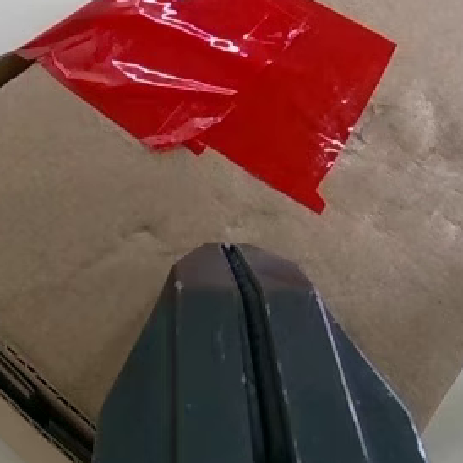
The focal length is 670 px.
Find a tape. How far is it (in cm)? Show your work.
Position in the image: (217, 63)
Opposite edges: (92, 3), (350, 132)
Span in pixels = sqrt((350 - 92)^2 + (132 - 3)^2) = 288 px
True span ≈ 5.6 cm
Depth = focal length * true span / span in pixels = 670 * 5.6 / 288 = 13.0 cm
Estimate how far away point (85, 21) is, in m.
0.127
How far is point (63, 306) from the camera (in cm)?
9.6
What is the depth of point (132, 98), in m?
0.118
